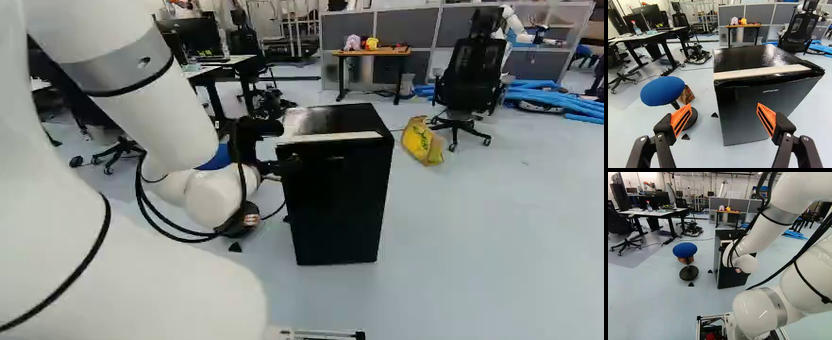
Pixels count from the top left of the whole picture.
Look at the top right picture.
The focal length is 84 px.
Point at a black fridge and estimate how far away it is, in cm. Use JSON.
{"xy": [748, 112], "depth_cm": 44.7}
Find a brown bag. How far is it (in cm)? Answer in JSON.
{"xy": [686, 96], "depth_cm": 112.3}
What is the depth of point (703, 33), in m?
4.896
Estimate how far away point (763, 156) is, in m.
0.719
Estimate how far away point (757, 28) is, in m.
2.424
